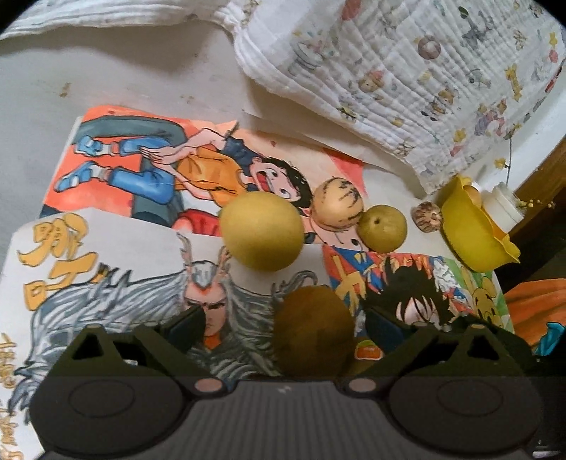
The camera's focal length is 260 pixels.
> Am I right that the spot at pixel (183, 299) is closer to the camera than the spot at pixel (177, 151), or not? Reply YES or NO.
YES
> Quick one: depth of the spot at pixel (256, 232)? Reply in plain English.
The distance from the camera to the spot at pixel (256, 232) is 17.0 cm.
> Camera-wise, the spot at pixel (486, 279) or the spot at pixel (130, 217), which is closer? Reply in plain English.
Between the spot at pixel (486, 279) and the spot at pixel (130, 217), the one closer to the camera is the spot at pixel (130, 217).
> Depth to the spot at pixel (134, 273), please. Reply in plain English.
In this image, the depth of the spot at pixel (134, 273) is roughly 14.4 cm.
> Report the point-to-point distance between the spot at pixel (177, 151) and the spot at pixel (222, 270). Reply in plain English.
The segment joining the spot at pixel (177, 151) and the spot at pixel (222, 270) has a length of 13.1 cm.
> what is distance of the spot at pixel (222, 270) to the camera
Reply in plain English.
Looking through the camera, the spot at pixel (222, 270) is about 18.7 cm away.
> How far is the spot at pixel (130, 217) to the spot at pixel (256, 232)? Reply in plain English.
The direct distance between the spot at pixel (130, 217) and the spot at pixel (256, 232) works out to 9.3 cm.
